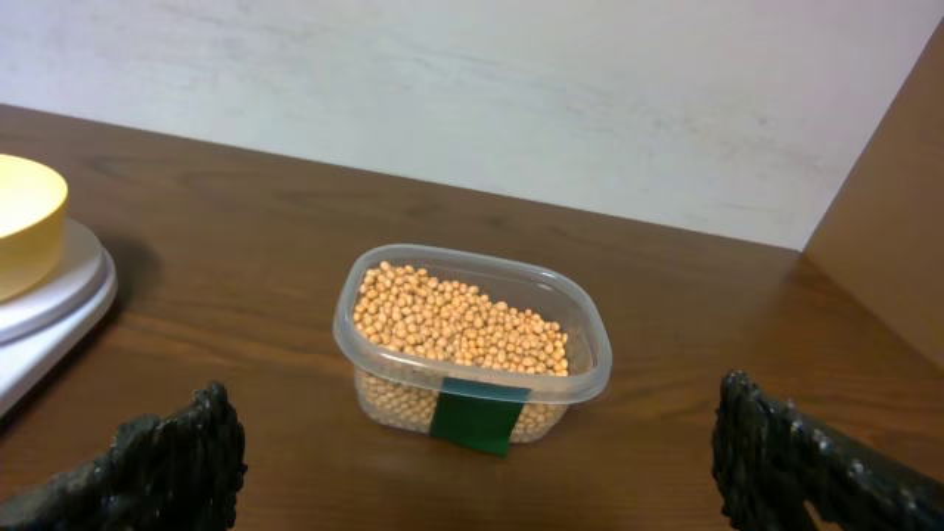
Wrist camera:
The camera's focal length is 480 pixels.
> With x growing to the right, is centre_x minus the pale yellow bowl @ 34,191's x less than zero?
no
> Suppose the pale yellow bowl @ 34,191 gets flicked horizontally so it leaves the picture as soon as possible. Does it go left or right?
left
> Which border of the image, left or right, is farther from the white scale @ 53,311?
right
